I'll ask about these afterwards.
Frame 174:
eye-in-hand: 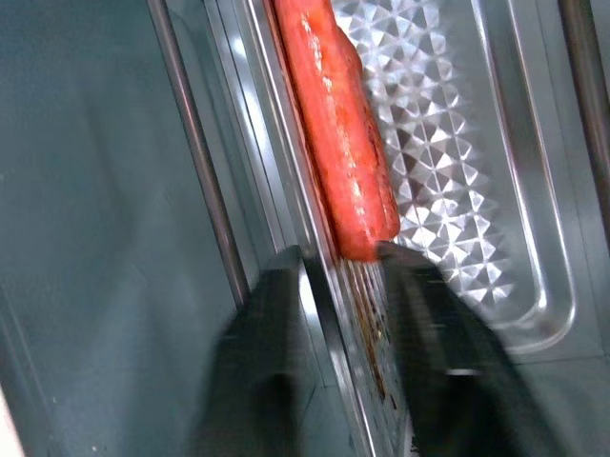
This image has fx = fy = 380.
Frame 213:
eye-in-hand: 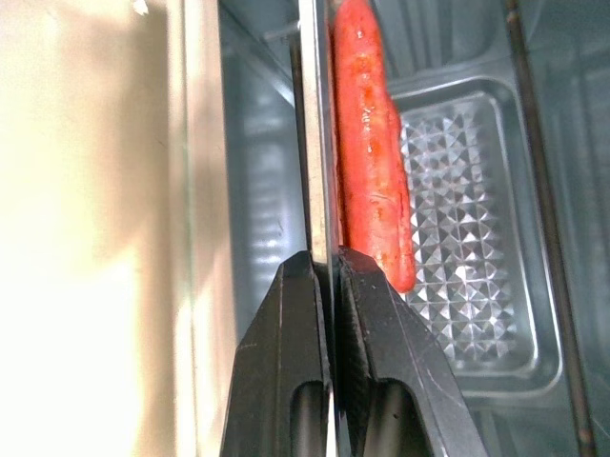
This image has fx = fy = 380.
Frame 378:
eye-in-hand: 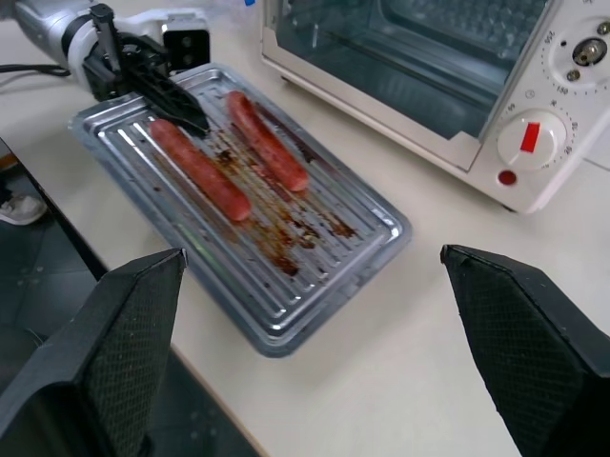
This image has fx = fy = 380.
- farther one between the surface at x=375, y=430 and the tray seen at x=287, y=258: the tray seen at x=287, y=258
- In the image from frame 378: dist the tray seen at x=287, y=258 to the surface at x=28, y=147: 0.293 meters
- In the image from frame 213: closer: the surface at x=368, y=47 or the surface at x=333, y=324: the surface at x=333, y=324
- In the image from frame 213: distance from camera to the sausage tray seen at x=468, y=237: 0.344 meters
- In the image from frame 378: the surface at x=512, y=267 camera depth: 0.077 meters
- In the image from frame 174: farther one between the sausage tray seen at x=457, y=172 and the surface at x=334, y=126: the sausage tray seen at x=457, y=172
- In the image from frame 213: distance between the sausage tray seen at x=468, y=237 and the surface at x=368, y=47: 0.276 meters
